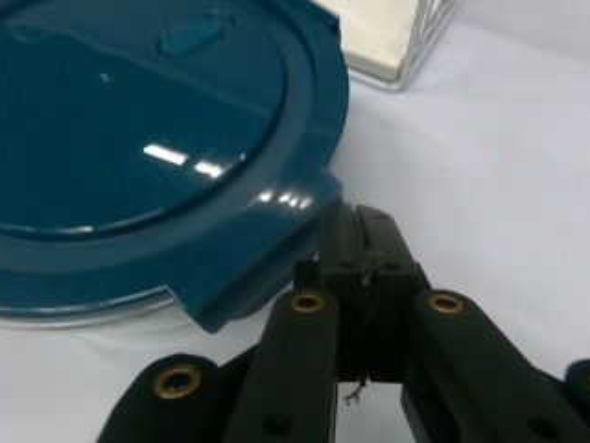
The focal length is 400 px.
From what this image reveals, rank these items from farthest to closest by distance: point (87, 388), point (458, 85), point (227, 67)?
point (458, 85), point (87, 388), point (227, 67)

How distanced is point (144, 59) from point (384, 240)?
84 mm

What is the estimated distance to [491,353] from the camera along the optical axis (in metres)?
0.057

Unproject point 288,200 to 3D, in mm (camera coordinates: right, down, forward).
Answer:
(-1, -5, 91)

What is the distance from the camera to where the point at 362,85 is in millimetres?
221

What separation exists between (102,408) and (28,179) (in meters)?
0.091

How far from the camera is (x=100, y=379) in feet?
0.490

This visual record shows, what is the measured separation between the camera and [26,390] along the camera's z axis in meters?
0.148

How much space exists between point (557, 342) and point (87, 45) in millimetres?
192

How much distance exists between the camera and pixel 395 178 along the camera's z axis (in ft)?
0.622

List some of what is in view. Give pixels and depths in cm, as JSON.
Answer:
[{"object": "basket", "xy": [402, 47], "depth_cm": 21.7}, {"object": "blue lid", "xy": [107, 146], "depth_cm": 9.7}]

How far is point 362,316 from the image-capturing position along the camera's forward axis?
0.249 feet

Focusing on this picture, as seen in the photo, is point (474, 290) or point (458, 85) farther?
point (458, 85)

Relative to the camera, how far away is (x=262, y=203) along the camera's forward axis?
9.1 cm

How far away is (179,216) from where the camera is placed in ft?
0.295

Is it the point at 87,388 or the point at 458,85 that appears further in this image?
the point at 458,85

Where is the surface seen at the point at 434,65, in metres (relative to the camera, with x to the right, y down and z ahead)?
(0.080, -0.090, 0.227)

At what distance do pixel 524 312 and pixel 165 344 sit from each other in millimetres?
140
